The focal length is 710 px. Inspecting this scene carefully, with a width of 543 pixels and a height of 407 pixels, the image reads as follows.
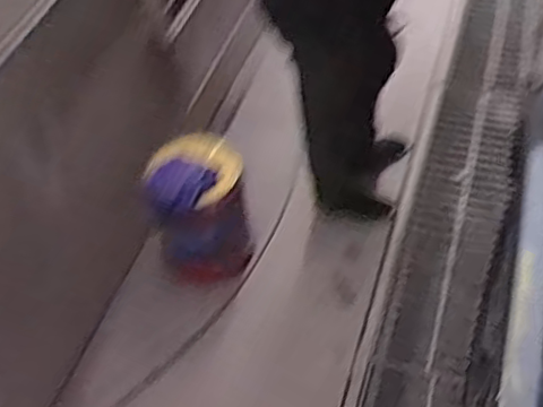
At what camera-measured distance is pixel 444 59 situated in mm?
2491

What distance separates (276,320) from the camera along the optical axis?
6.104ft

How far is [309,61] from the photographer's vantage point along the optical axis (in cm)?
169.7

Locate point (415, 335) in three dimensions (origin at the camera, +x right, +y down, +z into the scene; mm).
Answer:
(371, 339, 1815)

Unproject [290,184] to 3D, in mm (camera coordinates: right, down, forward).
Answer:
(54, -54, 2039)

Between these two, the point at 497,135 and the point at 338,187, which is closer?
the point at 338,187

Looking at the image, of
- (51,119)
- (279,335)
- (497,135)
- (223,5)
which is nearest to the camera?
(51,119)

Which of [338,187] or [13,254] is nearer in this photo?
[13,254]

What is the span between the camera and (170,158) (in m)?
1.77

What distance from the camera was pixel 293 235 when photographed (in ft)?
6.57

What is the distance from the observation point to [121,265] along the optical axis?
1.80 meters

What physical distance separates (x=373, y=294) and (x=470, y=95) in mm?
863

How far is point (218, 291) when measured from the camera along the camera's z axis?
6.217 feet

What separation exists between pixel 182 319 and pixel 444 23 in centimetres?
149.1

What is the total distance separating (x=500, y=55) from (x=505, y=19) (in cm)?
20.6

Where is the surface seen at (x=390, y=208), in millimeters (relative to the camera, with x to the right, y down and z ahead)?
(346, 15, 2047)

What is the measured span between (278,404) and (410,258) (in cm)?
54.8

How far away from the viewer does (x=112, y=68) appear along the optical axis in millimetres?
1658

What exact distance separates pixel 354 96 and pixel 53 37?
30.79 inches

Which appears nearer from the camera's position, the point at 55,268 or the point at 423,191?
the point at 55,268

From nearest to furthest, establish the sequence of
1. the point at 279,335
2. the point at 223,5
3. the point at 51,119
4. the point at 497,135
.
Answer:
the point at 51,119, the point at 279,335, the point at 223,5, the point at 497,135

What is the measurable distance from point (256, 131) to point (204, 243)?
0.49 metres

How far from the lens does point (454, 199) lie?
207.3 cm
